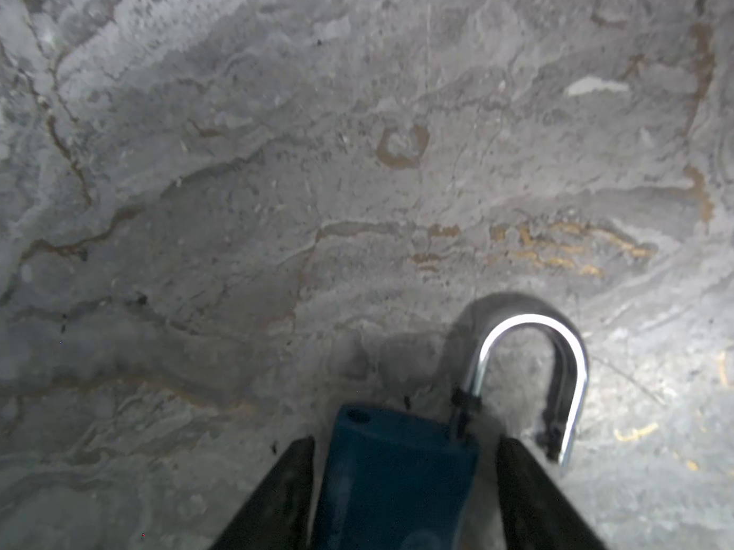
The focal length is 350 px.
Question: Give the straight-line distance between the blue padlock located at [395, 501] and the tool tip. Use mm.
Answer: 12 mm.

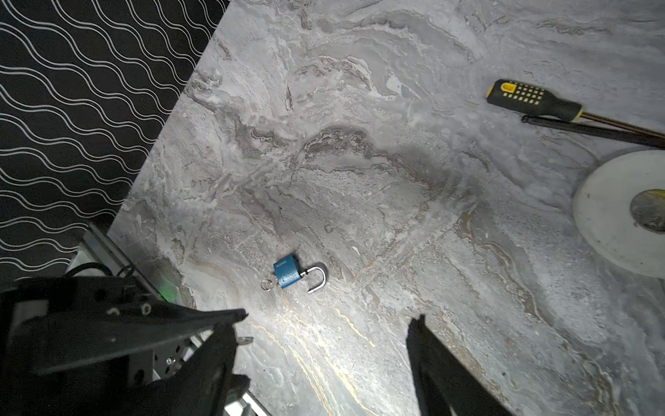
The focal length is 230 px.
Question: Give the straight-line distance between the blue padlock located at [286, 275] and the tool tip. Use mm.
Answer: 256 mm.

